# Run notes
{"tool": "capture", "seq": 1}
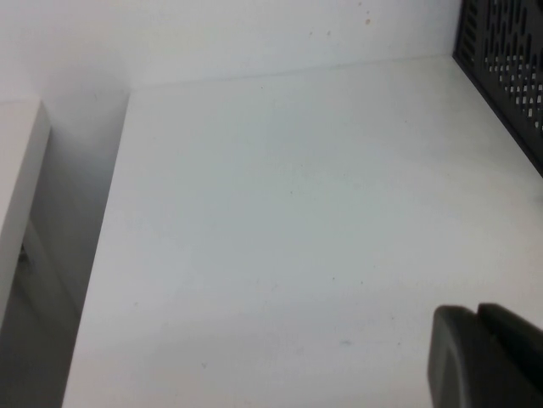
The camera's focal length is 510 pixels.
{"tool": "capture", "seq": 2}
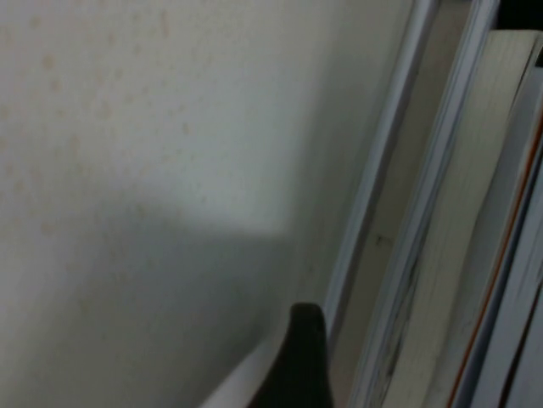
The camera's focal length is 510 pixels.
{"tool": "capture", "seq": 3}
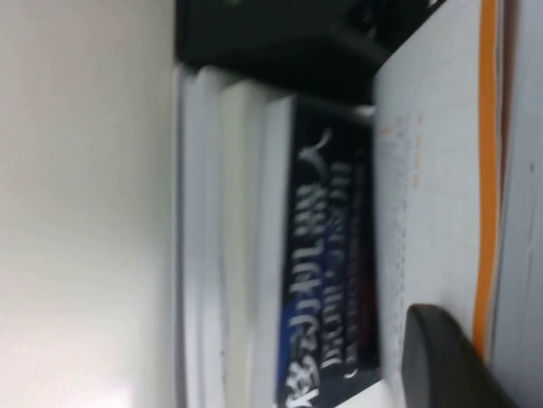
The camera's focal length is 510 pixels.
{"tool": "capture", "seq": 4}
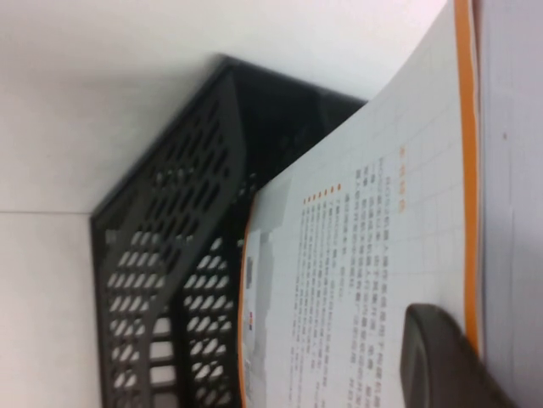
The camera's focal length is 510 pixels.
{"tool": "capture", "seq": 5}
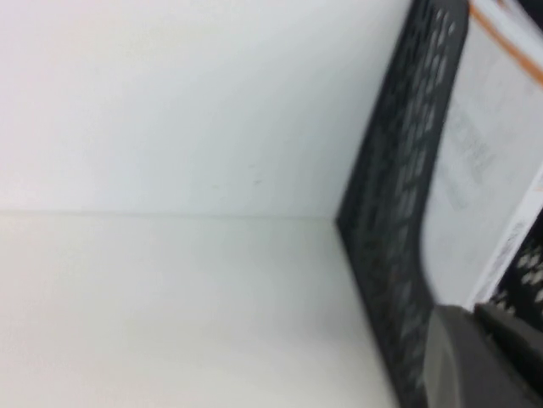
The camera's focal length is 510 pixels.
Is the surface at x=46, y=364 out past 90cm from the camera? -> No
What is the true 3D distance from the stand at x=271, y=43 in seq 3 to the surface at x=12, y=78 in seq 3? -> 11.5cm
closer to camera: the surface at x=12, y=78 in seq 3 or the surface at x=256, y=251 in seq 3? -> The surface at x=12, y=78 in seq 3
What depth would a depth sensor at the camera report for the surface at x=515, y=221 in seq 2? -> 14.3cm
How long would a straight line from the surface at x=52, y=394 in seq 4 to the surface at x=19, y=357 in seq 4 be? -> 4.5cm
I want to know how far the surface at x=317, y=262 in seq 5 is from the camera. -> 55.9cm
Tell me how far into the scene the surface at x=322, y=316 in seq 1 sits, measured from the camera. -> 32.1cm
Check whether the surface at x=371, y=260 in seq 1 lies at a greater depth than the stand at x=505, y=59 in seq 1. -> No
